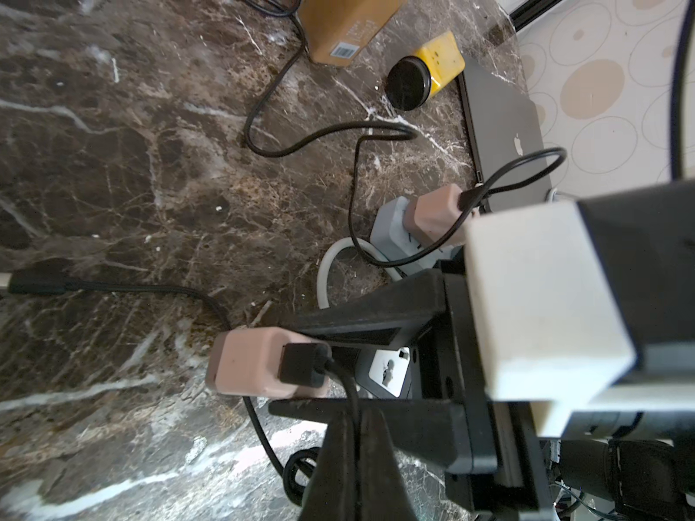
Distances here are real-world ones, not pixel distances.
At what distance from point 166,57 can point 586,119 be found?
2.541 ft

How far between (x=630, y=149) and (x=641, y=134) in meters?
0.027

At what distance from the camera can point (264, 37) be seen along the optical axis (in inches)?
8.50

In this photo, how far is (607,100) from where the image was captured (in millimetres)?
582

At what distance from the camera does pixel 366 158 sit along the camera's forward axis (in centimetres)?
26.6

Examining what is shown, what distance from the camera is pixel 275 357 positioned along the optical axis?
0.123 m

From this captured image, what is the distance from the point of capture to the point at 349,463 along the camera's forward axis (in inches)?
2.82

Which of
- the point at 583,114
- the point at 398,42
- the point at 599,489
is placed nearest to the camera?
the point at 398,42

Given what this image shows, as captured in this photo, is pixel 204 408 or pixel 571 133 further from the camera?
pixel 571 133

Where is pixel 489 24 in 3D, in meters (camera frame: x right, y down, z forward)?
(0.263, -0.408, 0.531)

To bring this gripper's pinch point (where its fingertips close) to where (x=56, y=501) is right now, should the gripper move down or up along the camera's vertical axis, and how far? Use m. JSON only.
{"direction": "down", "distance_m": 0.041}

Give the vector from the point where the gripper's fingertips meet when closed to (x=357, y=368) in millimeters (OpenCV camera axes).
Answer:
(4, 14, 92)

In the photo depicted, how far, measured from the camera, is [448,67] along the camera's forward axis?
0.982ft

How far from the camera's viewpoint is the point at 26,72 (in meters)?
0.133

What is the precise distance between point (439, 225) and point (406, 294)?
104mm

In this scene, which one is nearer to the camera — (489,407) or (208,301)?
(489,407)

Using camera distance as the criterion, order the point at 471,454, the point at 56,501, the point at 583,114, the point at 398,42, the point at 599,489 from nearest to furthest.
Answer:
the point at 471,454
the point at 56,501
the point at 398,42
the point at 599,489
the point at 583,114

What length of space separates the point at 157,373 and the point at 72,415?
3.2cm

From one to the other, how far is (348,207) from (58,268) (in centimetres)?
17.6

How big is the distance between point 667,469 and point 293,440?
16.87 inches

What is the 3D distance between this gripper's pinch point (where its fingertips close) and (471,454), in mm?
43

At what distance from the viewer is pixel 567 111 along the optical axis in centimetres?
63.2

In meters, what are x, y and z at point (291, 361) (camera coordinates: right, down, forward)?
(-0.023, 0.039, 0.120)

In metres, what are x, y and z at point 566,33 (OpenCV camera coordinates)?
(0.474, -0.461, 0.619)

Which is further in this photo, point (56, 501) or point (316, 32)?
point (316, 32)

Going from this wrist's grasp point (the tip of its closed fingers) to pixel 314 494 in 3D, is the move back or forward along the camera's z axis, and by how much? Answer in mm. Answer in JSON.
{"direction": "back", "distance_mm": 32}

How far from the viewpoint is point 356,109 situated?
0.268m
